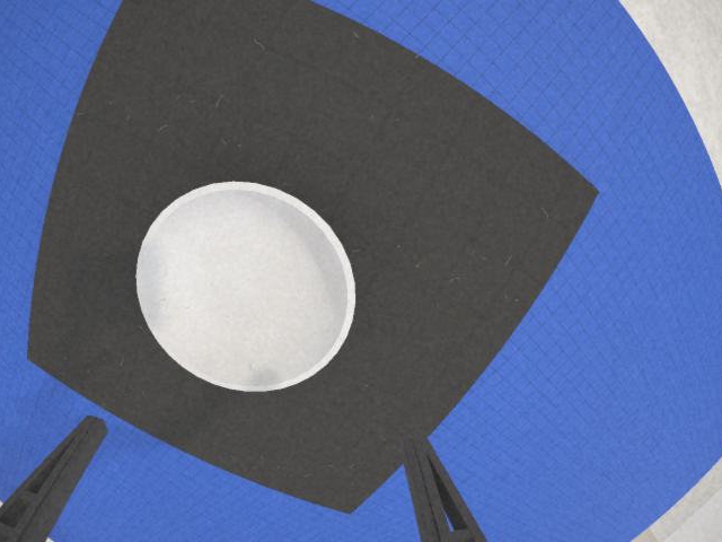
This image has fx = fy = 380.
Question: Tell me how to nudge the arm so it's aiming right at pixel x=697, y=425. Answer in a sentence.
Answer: The gripper is lined up with pixel x=697, y=425 once it moves 0.388 metres right and 0.144 metres down.

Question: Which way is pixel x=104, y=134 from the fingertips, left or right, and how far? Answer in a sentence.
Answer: Relative to the jaws, the side-to-side position of pixel x=104, y=134 is 0.084 metres left.

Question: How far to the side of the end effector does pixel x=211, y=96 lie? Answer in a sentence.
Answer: Relative to the jaws, the side-to-side position of pixel x=211, y=96 is 0.028 metres left.

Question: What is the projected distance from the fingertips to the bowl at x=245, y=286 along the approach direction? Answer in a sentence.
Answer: The forward distance from the fingertips along the tool axis to the bowl at x=245, y=286 is 0.095 metres.

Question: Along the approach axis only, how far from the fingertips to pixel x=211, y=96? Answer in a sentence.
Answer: The gripper's remaining advance to be level with pixel x=211, y=96 is 0.101 metres.

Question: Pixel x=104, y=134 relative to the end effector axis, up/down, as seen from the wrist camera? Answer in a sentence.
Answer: In the wrist view, the vertical jog that puts the tool tip in line with pixel x=104, y=134 is 0.075 metres up.

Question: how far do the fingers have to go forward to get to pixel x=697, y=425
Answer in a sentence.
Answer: Depth-wise, along the approach, pixel x=697, y=425 lies in front of the fingers by 0.082 metres.

